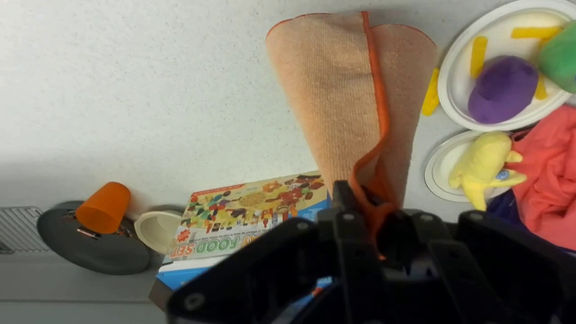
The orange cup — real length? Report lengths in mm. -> 101 mm
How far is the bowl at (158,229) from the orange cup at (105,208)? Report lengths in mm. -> 144 mm
